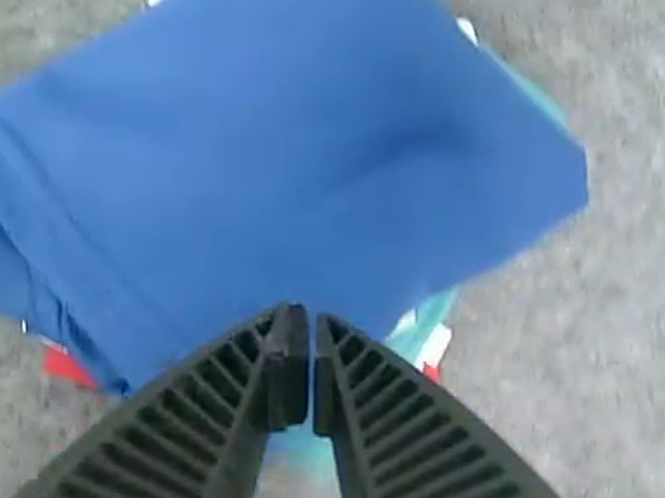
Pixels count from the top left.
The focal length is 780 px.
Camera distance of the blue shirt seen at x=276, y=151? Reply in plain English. I'd say 24.9 centimetres.
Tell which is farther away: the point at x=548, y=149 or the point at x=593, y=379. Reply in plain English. The point at x=593, y=379 lies farther out.
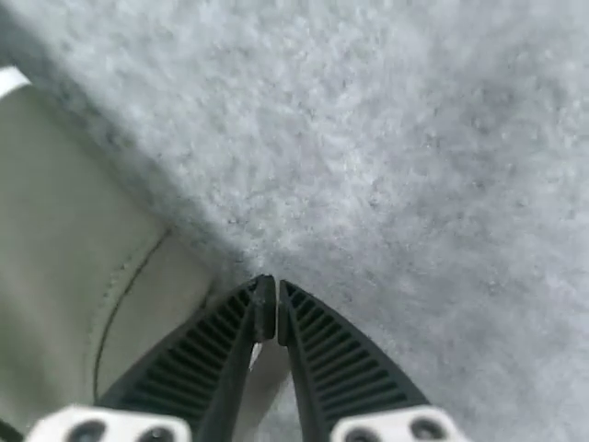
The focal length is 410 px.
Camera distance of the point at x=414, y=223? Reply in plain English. I'd say 14.5 centimetres.
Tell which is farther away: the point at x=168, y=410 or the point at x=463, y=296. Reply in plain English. The point at x=463, y=296 lies farther out.
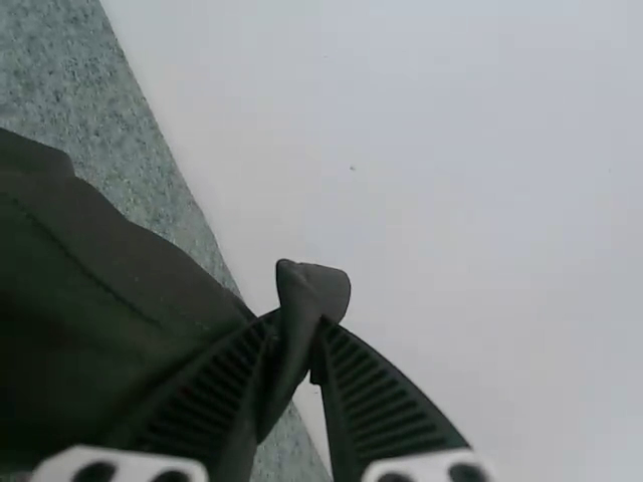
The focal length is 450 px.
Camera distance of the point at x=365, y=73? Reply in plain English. I'd say 30.0 centimetres.
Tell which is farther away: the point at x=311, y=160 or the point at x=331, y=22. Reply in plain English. The point at x=311, y=160 lies farther out.
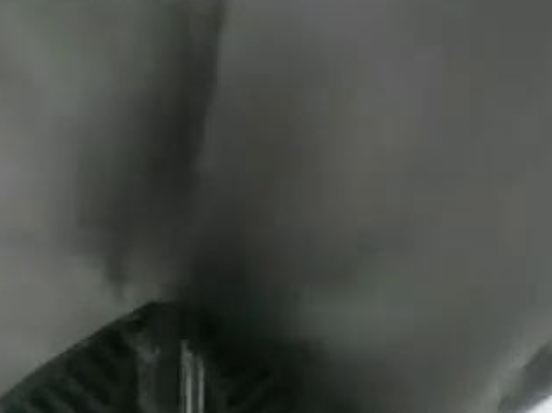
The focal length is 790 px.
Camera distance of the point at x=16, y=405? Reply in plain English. I'd say 10.1 centimetres.
